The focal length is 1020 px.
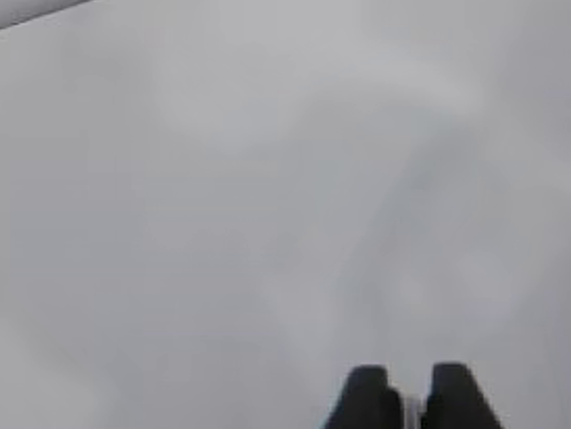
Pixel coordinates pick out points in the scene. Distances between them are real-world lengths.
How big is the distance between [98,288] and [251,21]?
10.0 centimetres

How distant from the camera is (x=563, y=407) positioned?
243mm

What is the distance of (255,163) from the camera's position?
12.68 inches

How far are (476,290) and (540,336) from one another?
0.022 metres

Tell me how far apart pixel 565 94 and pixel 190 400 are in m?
0.140

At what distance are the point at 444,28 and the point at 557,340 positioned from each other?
0.336 feet

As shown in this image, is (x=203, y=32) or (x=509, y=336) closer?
(x=509, y=336)

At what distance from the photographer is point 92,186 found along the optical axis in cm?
35.7

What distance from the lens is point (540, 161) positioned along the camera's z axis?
26.8 centimetres

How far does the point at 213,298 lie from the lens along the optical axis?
0.313 m

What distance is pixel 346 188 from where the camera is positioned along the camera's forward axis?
300mm

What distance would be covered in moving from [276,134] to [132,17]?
0.085 m

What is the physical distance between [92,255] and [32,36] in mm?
100

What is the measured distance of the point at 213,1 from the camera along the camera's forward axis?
0.354 m

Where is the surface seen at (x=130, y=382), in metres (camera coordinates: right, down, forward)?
(-0.047, 0.051, 0.321)

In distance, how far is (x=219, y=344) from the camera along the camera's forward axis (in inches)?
12.07

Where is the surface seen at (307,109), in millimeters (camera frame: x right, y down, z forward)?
(7, -33, 318)

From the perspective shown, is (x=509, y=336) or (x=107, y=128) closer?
(x=509, y=336)

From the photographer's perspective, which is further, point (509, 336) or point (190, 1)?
point (190, 1)

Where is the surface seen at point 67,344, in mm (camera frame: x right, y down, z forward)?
(-69, 42, 339)

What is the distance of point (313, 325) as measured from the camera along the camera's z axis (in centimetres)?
29.0
